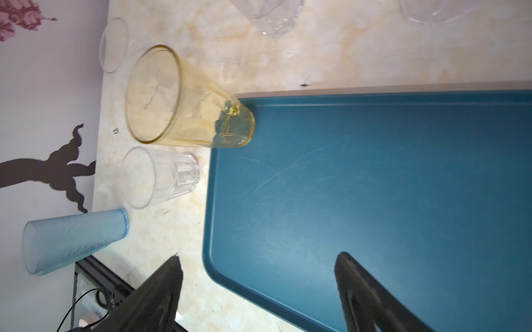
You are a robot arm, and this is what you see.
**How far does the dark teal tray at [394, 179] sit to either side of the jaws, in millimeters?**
144 millimeters to the right or so.

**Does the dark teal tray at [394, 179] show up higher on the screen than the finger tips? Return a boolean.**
True.

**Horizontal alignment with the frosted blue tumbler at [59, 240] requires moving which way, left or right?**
Easy: left.

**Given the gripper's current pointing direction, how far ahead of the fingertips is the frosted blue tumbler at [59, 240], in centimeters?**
16.5 centimeters forward.

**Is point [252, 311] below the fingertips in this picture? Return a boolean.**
True.

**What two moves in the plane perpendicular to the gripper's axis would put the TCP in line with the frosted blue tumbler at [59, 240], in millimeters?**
It's 347 millimeters to the left and 171 millimeters down in the gripper's frame.

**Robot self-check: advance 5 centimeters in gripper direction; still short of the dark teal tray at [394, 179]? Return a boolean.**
true

